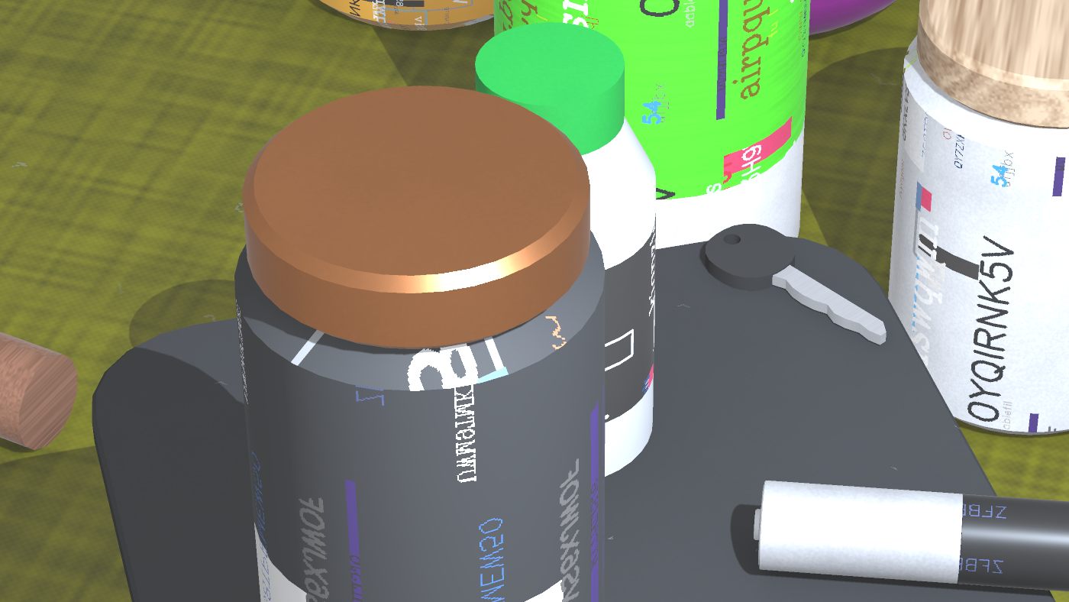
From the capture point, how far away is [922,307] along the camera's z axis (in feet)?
2.926

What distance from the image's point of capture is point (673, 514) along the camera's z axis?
706mm

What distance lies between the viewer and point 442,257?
1.770 feet

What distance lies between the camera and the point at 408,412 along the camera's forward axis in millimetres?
547

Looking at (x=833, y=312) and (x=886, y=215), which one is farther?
(x=886, y=215)

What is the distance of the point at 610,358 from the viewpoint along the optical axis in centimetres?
69.7

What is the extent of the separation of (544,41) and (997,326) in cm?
23.8

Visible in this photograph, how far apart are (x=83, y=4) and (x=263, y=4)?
58 mm

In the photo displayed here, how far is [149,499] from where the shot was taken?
71.2cm

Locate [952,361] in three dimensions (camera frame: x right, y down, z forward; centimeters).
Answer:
(11.1, 1.6, 89.2)

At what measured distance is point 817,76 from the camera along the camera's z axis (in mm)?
1042

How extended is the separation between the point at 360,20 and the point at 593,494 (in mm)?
501

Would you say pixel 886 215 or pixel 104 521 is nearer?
pixel 104 521

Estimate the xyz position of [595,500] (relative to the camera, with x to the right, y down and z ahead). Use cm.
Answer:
(1.1, 3.5, 58.7)

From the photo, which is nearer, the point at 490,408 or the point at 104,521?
the point at 490,408

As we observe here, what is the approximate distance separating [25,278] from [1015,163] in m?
0.294

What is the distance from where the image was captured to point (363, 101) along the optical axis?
0.575 metres

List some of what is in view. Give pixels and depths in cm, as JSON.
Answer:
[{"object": "battery", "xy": [913, 535], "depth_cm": 67.8}]
